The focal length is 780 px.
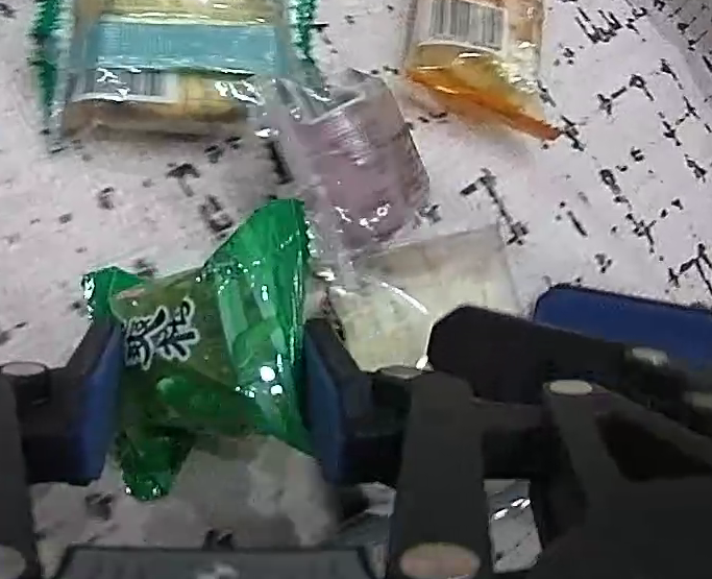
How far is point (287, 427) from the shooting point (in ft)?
0.432

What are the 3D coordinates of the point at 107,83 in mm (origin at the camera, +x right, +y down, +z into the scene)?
(-59, -49, 174)

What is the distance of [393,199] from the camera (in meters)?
0.172

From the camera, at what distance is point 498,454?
0.324 feet

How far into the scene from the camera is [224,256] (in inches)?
5.59

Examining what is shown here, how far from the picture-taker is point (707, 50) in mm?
286

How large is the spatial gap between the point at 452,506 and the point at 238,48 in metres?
0.141

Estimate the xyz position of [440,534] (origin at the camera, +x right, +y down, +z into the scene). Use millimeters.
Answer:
(9, 24, 73)

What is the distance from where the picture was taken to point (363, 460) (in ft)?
0.342

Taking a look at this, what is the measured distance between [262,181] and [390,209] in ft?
0.153

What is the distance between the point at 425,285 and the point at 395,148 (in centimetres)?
3.4

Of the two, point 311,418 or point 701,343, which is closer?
point 311,418

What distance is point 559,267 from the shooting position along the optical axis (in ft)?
0.741

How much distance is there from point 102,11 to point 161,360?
9.7 cm

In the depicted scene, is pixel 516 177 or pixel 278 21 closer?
pixel 278 21

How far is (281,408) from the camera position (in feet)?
0.433

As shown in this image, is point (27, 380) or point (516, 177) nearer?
point (27, 380)
